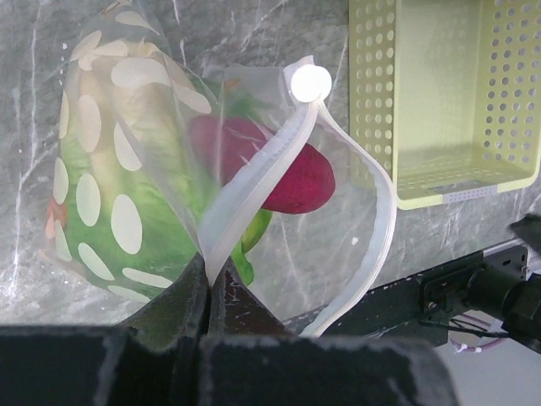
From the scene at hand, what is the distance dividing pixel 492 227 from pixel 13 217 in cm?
60.8

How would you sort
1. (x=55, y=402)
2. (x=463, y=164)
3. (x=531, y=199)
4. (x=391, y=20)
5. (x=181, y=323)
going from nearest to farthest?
(x=55, y=402), (x=181, y=323), (x=391, y=20), (x=463, y=164), (x=531, y=199)

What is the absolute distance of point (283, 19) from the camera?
403 millimetres

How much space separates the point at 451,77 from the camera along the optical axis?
510 mm

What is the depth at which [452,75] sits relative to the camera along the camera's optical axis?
510 millimetres

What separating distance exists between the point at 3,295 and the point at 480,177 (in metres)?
0.52

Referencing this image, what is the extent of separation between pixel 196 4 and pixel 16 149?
20.5cm

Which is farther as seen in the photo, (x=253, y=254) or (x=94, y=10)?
(x=253, y=254)

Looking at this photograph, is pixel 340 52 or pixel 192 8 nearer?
pixel 192 8

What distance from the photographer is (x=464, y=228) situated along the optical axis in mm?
578

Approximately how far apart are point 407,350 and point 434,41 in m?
0.53

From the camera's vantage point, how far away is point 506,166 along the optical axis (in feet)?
1.66

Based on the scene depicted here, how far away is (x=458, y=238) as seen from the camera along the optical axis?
578 millimetres

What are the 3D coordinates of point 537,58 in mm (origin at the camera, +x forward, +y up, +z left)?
(462, 156, -288)

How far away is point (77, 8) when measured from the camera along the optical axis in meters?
0.32

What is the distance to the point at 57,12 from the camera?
31.6cm

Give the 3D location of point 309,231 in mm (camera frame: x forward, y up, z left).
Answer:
(466, -33, -43)

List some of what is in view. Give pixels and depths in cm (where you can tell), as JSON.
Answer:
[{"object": "dotted bag", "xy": [120, 171]}, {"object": "perforated tray", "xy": [453, 97], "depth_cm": 51.8}, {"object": "magenta root", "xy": [306, 182]}, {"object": "lettuce", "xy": [151, 231]}]
